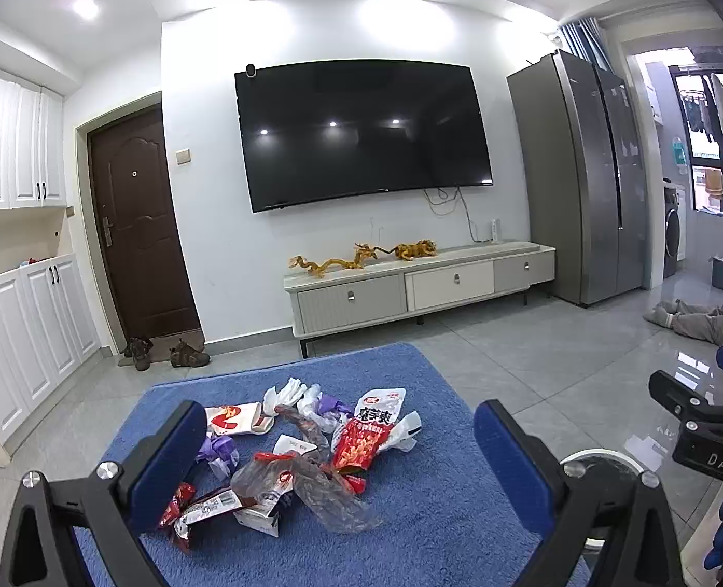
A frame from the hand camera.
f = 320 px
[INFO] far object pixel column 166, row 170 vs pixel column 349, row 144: pixel column 166, row 170
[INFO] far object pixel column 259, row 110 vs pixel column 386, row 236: pixel column 386, row 236
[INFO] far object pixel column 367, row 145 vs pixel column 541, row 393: pixel column 367, row 145
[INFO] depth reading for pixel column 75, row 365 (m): 1.6
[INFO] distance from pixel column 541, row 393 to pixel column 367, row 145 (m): 1.6
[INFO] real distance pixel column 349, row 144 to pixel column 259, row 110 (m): 0.6
